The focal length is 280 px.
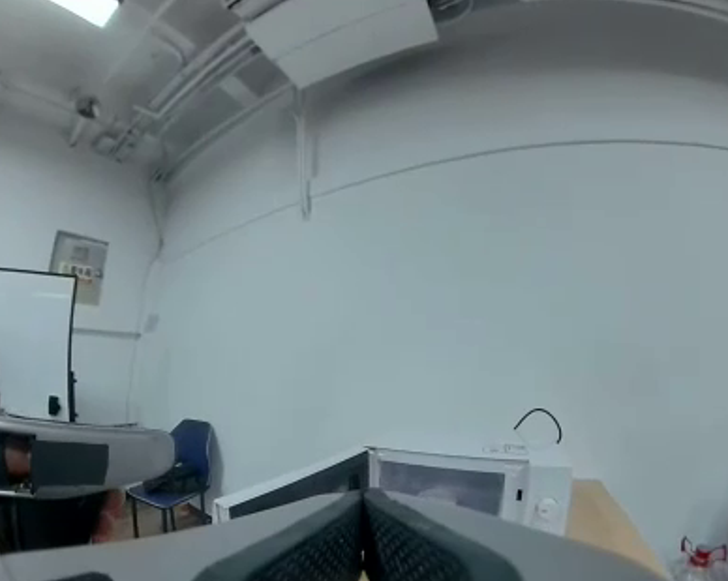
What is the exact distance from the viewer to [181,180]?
7.473ft

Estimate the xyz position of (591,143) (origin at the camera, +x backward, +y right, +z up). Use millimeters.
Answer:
(-972, 934, 664)

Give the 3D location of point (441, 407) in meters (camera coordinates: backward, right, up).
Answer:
(-0.970, 0.294, -0.431)

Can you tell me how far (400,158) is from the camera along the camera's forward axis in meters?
1.33

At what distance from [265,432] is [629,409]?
1.58 m

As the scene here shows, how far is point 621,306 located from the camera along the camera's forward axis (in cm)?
79.5

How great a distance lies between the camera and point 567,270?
0.91 m

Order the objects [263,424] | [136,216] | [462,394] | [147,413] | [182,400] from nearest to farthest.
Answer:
[462,394] → [263,424] → [182,400] → [147,413] → [136,216]

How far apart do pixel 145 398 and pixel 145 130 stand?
2.09m

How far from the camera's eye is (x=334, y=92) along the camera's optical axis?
167.9 cm

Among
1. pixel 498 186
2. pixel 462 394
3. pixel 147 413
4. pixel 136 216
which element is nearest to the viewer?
pixel 462 394

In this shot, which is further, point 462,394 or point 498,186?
point 498,186

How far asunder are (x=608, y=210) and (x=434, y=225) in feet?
2.28

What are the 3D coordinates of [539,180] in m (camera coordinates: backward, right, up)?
(-1.033, 0.692, 0.466)

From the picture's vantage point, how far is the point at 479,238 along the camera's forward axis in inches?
42.47

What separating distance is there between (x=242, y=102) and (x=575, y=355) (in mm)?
2432

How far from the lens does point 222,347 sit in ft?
5.06

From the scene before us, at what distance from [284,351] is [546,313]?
1.15m

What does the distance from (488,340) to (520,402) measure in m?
0.25

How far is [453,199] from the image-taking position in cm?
116.9

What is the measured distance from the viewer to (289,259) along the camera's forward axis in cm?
146.2

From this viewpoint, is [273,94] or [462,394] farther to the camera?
[273,94]

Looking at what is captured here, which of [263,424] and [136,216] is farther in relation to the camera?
[136,216]
